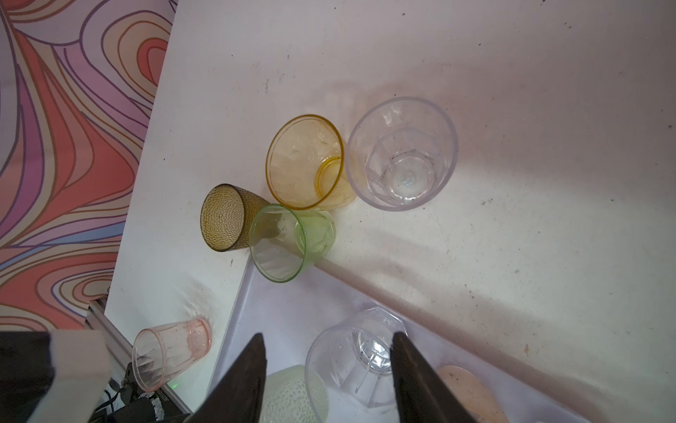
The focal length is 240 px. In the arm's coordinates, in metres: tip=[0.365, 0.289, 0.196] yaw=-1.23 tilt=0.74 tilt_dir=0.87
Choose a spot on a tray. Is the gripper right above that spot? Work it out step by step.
Tray: pixel (289, 310)
Where the gripper would land: (398, 287)
Error right in the image: about -0.141 m
Error up in the image: about -0.037 m
Image right, in the arm's axes = (cos(yaw), sin(yaw)) = (cos(-1.23), sin(-1.23)) = (0.334, -0.942)
Image up, in the arm's axes = (-sin(yaw), cos(yaw)) = (0.942, 0.334)
Move = error right * image right + error up * image up = -0.141 * (0.334, -0.942) + (-0.037) * (0.942, 0.334) = (-0.082, 0.120) m
Target = tip + move = (0.365, 0.289) + (-0.082, 0.120) = (0.283, 0.409) m
Length of the move = sqrt((-0.082)^2 + 0.120^2) = 0.145 m
Lined up (within 0.02 m)? 0.145 >= 0.02, so no
